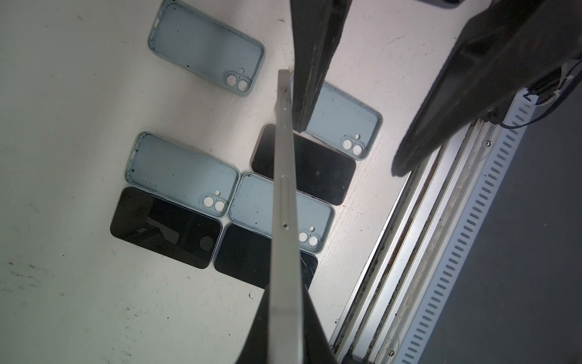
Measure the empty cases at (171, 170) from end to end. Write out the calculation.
True size ≈ 15.1 cm
Opposite edges: (131, 155), (233, 195)
Size in the image = √((233 - 131)² + (195 - 155)²) = 110 px
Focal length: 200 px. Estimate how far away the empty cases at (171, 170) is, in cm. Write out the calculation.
Distance from the camera = focal length · true size / size in the image = 200 · 15.1 / 110 = 27.5 cm
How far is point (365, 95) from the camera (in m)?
0.31
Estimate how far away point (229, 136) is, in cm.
29.9
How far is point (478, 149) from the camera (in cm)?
32.6
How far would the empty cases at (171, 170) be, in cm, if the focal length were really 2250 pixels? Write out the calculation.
Distance from the camera = focal length · true size / size in the image = 2250 · 15.1 / 110 = 308.9 cm
